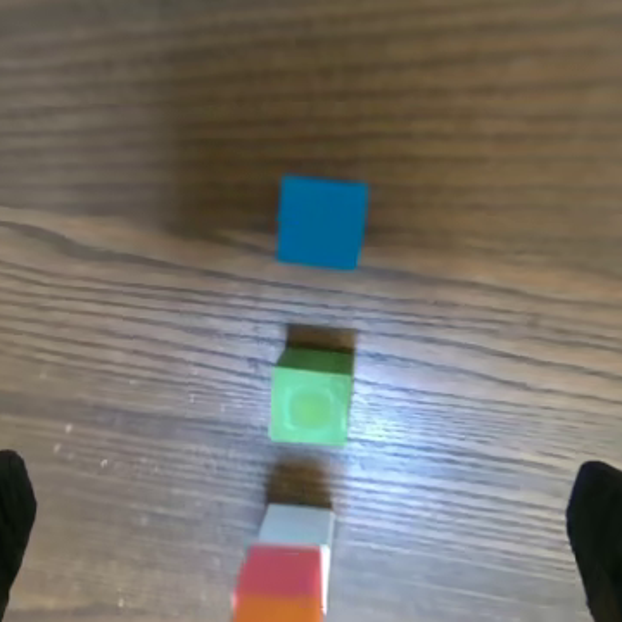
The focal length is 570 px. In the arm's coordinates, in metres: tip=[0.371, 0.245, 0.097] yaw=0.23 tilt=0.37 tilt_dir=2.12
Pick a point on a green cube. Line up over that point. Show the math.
Green cube: pixel (311, 401)
Where the gripper would land: (331, 373)
Gap right in the image ~ -0.006 m
Gap up in the image ~ -0.010 m
Image right, in the arm's axes = (cos(yaw), sin(yaw)) = (cos(0.23), sin(0.23)) = (0.974, 0.228)
Image up, in the arm's axes = (-sin(yaw), cos(yaw)) = (-0.228, 0.974)
Move = gap right * image right + gap up * image up = -0.006 * (0.974, 0.228) + (-0.010) * (-0.228, 0.974) = (-0.004, -0.011) m
Goal = tip + move = (0.371, 0.245) + (-0.004, -0.011) = (0.367, 0.234) m
Distance to move = sqrt((-0.004)**2 + (-0.011)**2) = 0.012 m
Already lined up (within 0.02 m)? 0.012 < 0.02, so yes
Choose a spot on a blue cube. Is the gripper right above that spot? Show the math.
Blue cube: pixel (320, 220)
Where the gripper would land: (331, 373)
Gap right in the image ~ -0.005 m
Gap up in the image ~ 0.048 m
Image right, in the arm's axes = (cos(yaw), sin(yaw)) = (cos(0.23), sin(0.23)) = (0.974, 0.228)
Image up, in the arm's axes = (-sin(yaw), cos(yaw)) = (-0.228, 0.974)
Move = gap right * image right + gap up * image up = -0.005 * (0.974, 0.228) + 0.048 * (-0.228, 0.974) = (-0.016, 0.046) m
Goal = tip + move = (0.371, 0.245) + (-0.016, 0.046) = (0.355, 0.291) m
Distance to move = sqrt((-0.016)**2 + 0.046**2) = 0.049 m
Lined up (within 0.02 m)? 0.049 >= 0.02, so no
